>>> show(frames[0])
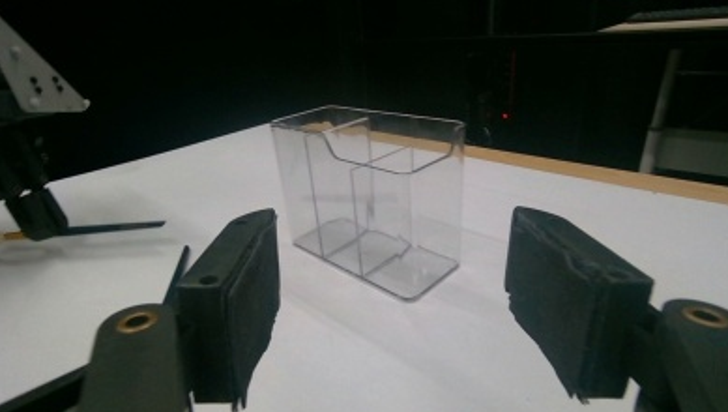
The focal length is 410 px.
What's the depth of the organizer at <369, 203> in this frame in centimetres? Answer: The camera is 24.4 centimeters from the organizer at <369, 203>.
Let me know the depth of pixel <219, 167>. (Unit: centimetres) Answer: Roughly 53.6 centimeters.
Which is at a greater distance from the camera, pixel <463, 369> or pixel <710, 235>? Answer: The more distant is pixel <710, 235>.
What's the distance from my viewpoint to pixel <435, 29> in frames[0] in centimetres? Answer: Approximately 161.8 centimeters.
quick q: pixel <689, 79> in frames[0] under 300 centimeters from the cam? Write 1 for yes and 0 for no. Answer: 1
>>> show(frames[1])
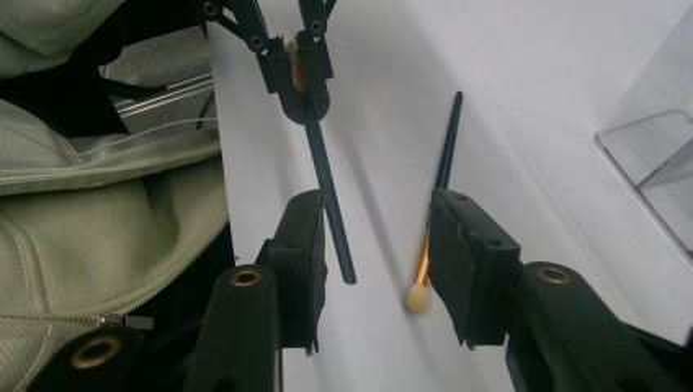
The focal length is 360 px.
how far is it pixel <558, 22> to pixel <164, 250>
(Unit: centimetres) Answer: That's roughly 35.1 centimeters.
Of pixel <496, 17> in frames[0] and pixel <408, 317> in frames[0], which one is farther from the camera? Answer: I think pixel <496, 17> in frames[0].
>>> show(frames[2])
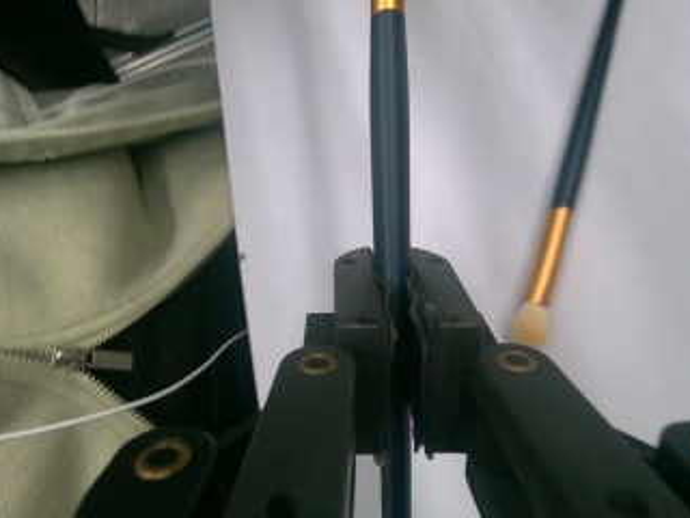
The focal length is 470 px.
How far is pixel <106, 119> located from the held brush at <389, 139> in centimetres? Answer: approx 22.0 centimeters
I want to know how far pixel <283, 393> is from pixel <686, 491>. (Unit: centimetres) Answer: It comes to 4.8 centimeters.
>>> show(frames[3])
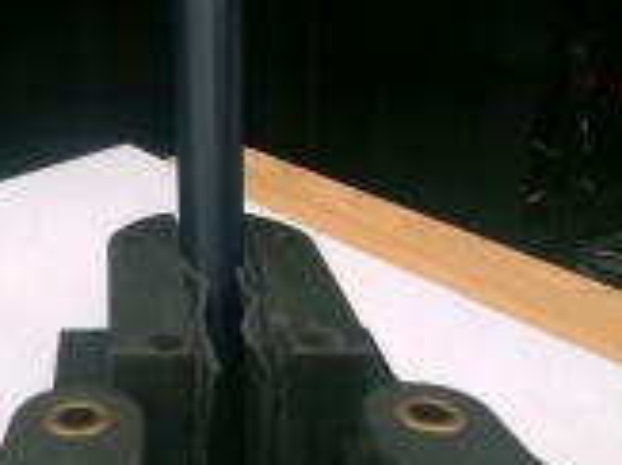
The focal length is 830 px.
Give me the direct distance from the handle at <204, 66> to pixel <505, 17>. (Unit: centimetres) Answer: Straight line: 163.4 centimeters.
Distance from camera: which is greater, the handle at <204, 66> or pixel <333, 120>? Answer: Pixel <333, 120> is the more distant one.
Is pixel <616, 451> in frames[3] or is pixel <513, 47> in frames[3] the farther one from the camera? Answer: Pixel <513, 47> in frames[3] is farther.
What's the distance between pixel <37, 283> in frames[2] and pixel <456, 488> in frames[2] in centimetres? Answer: Around 18.7 centimeters.
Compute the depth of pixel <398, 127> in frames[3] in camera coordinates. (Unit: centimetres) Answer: That's 180.4 centimeters.
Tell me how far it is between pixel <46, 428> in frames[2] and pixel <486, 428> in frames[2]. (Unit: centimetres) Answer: ~19.3 centimeters
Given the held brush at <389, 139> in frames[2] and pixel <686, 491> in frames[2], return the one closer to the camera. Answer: The closer one is pixel <686, 491> in frames[2].
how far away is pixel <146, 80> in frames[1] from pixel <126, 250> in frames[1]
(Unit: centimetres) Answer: My estimate is 144.5 centimeters.
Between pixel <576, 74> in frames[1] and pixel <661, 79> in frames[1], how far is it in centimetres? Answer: About 8.9 centimeters apart.
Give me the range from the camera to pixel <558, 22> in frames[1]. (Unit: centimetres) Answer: Close to 27.8 centimeters.
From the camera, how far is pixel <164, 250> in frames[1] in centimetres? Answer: The camera is 26.3 centimeters from pixel <164, 250> in frames[1].
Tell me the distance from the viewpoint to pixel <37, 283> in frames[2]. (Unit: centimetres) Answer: It's roughly 20.2 centimeters from the lens.
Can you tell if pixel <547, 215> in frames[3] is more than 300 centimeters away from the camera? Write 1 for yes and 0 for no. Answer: 0
